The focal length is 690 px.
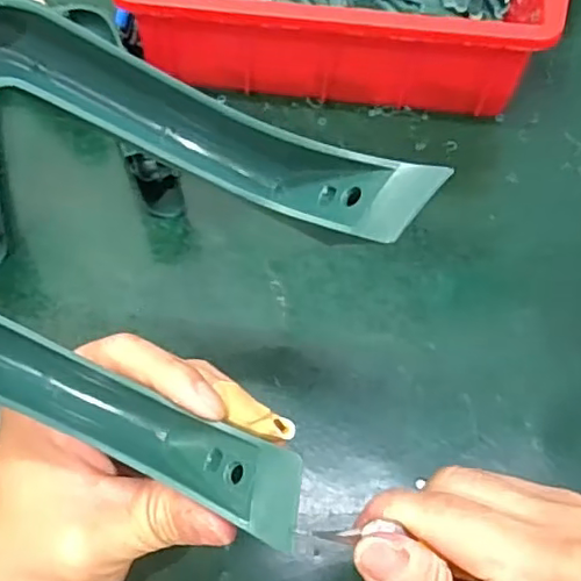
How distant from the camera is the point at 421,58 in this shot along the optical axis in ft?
1.330

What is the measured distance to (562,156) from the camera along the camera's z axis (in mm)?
426

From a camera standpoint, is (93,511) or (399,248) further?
(399,248)

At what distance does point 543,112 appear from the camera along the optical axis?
442 mm

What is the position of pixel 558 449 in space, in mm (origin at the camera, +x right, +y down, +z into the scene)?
(133, 80, 345)

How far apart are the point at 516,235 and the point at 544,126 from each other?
8.2 centimetres

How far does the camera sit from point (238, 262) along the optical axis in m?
0.389

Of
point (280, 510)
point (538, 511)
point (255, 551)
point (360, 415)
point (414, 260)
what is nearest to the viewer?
point (280, 510)

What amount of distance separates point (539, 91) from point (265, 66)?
17.3cm

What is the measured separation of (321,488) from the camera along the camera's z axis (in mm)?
331

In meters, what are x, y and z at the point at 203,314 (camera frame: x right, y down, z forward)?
(-0.047, 0.013, 0.374)

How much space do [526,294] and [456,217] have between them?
0.061m

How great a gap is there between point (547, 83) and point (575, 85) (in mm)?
18

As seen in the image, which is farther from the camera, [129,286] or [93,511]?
[129,286]

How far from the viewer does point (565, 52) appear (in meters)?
0.463

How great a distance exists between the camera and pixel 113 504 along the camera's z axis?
22.2cm

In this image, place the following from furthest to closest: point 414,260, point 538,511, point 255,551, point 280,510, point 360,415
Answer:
point 414,260, point 360,415, point 255,551, point 538,511, point 280,510

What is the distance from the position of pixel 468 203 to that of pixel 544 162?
55 millimetres

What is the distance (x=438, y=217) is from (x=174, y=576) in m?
0.247

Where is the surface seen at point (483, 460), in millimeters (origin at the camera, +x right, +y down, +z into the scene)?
(96, 85, 343)

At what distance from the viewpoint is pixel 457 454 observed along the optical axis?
1.126 feet

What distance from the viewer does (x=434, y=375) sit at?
0.364 metres

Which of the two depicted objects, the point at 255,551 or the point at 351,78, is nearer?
the point at 255,551
